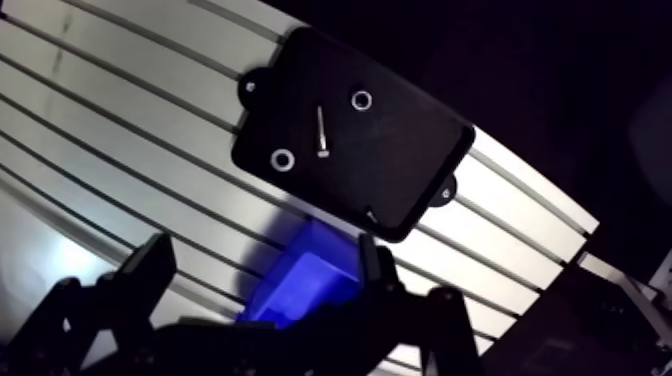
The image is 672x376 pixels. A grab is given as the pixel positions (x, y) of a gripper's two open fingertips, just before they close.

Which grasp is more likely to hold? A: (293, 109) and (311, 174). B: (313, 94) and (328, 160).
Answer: B

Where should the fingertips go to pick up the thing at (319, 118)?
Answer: [[307, 136], [336, 129]]

